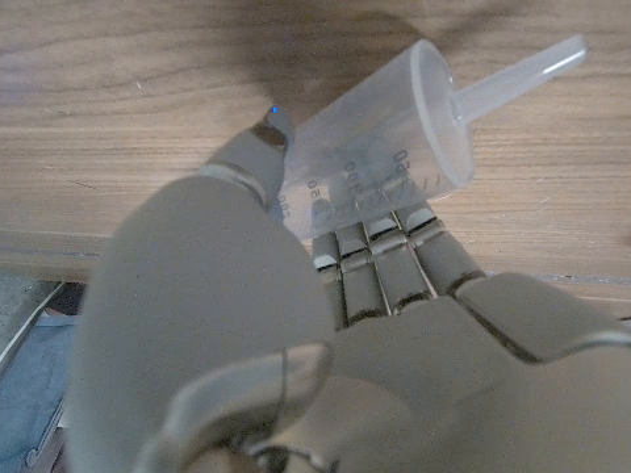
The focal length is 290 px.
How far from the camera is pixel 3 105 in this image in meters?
0.182

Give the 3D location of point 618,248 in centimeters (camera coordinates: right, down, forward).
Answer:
(25.9, 1.0, 22.8)

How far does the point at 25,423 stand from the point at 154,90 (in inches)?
34.27

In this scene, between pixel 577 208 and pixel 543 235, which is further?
pixel 543 235

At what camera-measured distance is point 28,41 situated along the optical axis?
0.458 feet

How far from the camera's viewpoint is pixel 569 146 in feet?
0.459

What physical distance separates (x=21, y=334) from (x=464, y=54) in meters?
1.001

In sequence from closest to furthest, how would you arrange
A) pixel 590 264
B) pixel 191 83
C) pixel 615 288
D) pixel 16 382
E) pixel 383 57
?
pixel 383 57 → pixel 191 83 → pixel 590 264 → pixel 615 288 → pixel 16 382

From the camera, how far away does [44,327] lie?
2.444 ft

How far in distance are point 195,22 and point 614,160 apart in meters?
0.210

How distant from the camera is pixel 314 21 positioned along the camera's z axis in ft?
0.360

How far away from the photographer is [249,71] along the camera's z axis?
0.134 metres

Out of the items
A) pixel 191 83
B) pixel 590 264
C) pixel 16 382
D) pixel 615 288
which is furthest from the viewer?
pixel 16 382

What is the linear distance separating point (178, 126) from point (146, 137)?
27 mm

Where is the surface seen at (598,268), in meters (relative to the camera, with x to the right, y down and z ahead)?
(0.284, 0.030, 0.268)

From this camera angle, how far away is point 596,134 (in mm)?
131

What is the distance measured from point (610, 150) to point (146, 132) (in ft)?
0.831

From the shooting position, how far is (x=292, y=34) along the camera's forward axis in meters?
0.116

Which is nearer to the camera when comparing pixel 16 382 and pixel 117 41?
pixel 117 41

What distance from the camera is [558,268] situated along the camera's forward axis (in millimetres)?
282

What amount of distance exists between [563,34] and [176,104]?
16.9 centimetres

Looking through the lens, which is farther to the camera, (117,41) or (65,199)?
(65,199)

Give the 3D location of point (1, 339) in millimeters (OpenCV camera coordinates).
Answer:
(-723, 222, 741)
